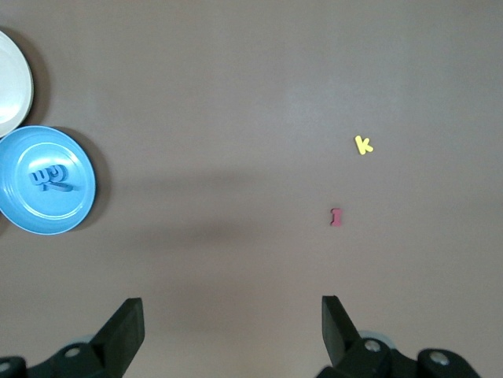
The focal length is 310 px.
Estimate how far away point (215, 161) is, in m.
0.546
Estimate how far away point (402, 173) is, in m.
0.531
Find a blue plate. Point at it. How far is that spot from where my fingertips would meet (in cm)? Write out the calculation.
Where the fingertips would meet: pixel (233, 301), depth: about 16.4 cm
Blue plate: pixel (48, 181), depth: about 55.7 cm
Ahead = object depth - fingertip depth = 55.7 - 16.4 = 39.3 cm
Right of the fingertips: about -36.8 cm
Down from the fingertips: about -7.6 cm
Total distance = sqrt(ahead^2 + right^2 + down^2) = sqrt(39.3^2 + (-36.8)^2 + (-7.6)^2) = 54.4 cm
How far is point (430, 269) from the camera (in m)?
0.555
